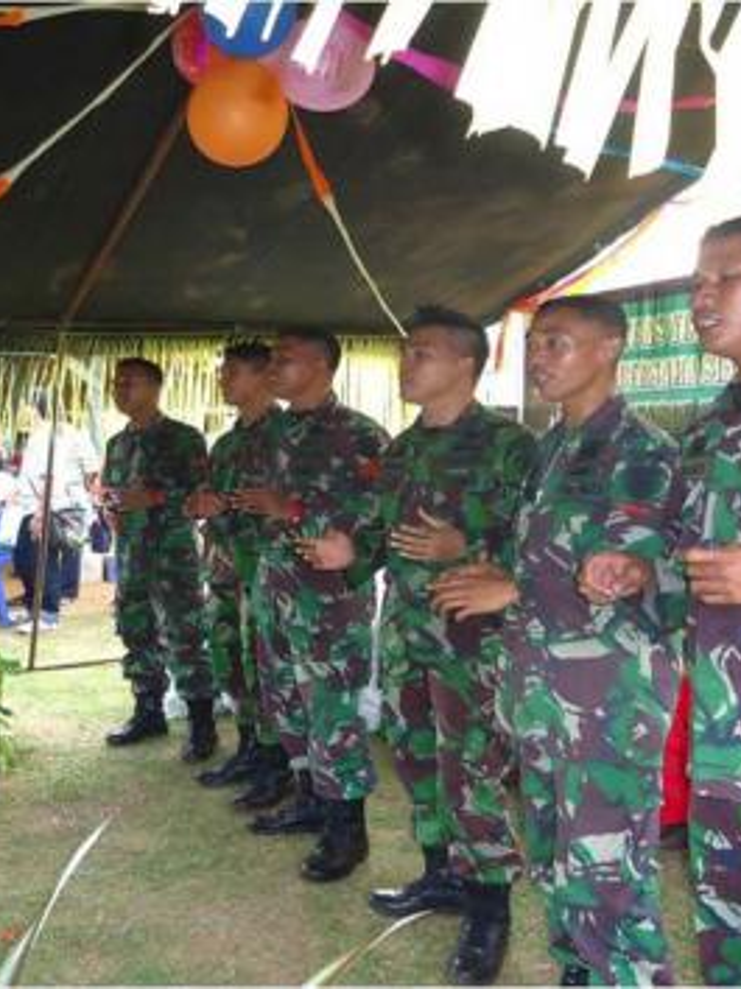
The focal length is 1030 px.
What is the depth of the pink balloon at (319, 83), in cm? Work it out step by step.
Edge pixels: (275, 75), (369, 37)
Real size ≈ 30.5 cm
Size in pixels = √((369 - 275)² + (75 - 37)²) = 101 px
Depth = focal length · real size / size in pixels = 1030 · 30.5 / 101 = 311.0 cm
